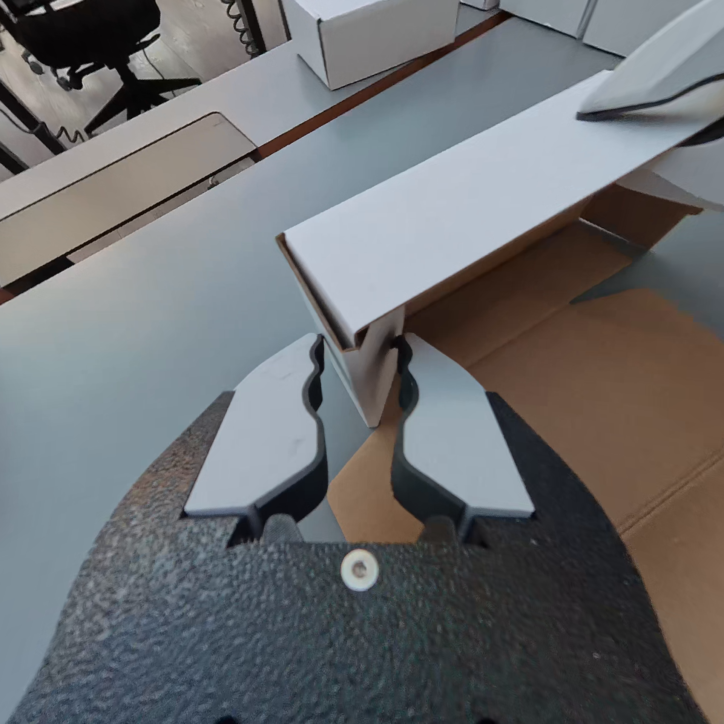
distance from camera to the surface at (11, 497): 0.18 meters
the surface at (106, 650) vs the surface at (85, 90) nearer camera: The surface at (106, 650)
camera proximity the surface at (379, 554) vs the surface at (344, 401): The surface at (379, 554)
the surface at (686, 648) distance to camera: 0.13 meters
the surface at (513, 106) z distance from camera: 0.28 meters
straight-line distance the surface at (106, 650) to the surface at (686, 648): 0.21 meters
spatial distance the surface at (513, 106) to the surface at (344, 401): 0.32 meters
